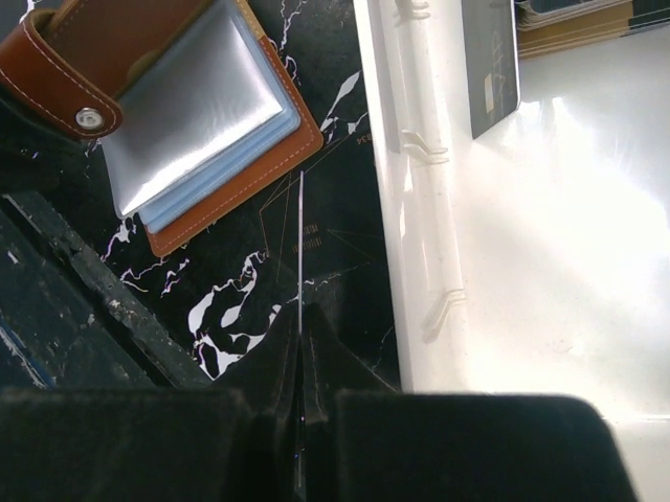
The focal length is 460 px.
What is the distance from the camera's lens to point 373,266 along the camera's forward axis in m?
0.195

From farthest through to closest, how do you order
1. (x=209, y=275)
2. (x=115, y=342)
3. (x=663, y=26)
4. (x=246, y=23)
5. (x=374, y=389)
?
(x=115, y=342) > (x=209, y=275) > (x=246, y=23) > (x=663, y=26) > (x=374, y=389)

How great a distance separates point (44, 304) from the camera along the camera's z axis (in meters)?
0.274

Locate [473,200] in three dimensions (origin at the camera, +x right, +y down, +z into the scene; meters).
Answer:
(0.053, -0.019, 0.178)

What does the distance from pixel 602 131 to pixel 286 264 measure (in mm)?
133

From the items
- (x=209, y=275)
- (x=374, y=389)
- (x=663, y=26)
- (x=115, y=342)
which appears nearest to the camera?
(x=374, y=389)

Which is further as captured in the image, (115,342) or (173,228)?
(115,342)

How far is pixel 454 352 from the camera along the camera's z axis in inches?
7.31

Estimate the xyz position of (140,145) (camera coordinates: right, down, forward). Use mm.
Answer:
(-96, -52, 218)

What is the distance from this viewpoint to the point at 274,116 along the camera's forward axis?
0.639 ft

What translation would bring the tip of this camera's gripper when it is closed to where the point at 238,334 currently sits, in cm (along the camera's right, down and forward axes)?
(-3.7, 2.1, 7.3)

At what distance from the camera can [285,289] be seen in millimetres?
211

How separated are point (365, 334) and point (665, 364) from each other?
0.107 meters

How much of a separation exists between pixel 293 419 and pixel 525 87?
0.154 m

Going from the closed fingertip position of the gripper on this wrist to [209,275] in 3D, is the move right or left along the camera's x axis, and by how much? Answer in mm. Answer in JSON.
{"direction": "left", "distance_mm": 52}

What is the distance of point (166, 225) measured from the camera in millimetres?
220

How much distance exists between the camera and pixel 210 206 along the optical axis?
21.1cm

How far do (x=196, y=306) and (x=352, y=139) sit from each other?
0.378 ft

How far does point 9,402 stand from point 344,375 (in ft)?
0.201

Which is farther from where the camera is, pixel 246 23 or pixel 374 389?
pixel 246 23

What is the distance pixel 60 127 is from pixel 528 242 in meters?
0.172

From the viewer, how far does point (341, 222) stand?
198mm

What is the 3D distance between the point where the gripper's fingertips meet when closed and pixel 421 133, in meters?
0.087

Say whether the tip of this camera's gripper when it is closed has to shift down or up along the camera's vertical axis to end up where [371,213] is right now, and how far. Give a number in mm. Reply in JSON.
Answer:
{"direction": "up", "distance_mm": 36}

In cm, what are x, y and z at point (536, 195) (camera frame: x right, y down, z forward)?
(7.3, -2.0, 17.1)

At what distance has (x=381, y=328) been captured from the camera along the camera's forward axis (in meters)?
0.196

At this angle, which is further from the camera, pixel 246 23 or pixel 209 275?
pixel 209 275
